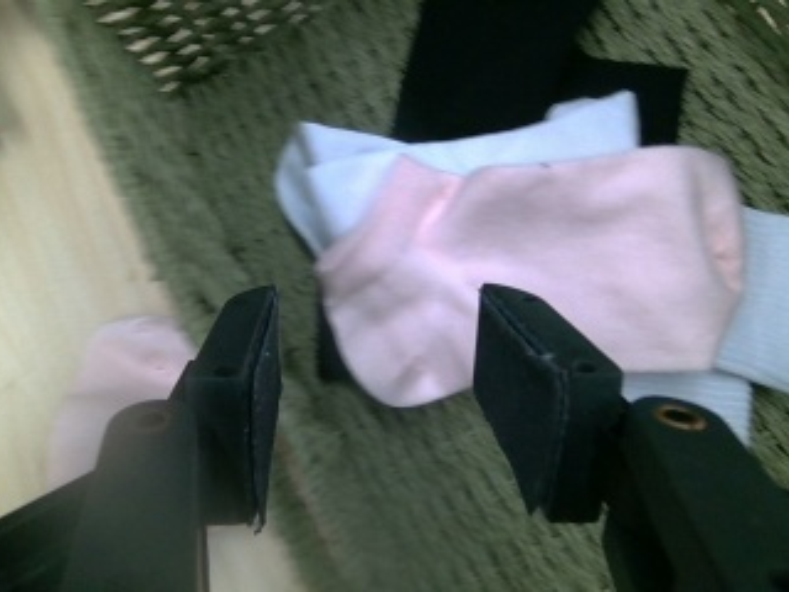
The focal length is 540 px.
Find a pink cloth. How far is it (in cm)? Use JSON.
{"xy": [607, 233], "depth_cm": 19.9}
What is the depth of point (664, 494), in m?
0.057
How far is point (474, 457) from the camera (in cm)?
22.2
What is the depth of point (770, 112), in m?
0.226
